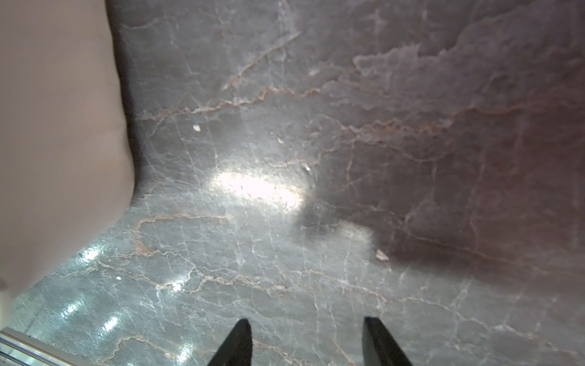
### Work out how far pixel (101, 316) is from the camera's viewpoint. Answer in a sentence.
Looking through the camera, pixel (101, 316) is about 20.4 cm away.

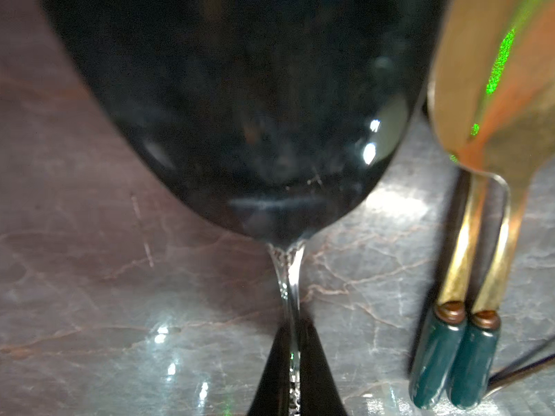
### Work out how far pixel (208, 275) is from the camera's viewpoint. Answer in a sentence.
Looking through the camera, pixel (208, 275) is about 7.5 cm away.

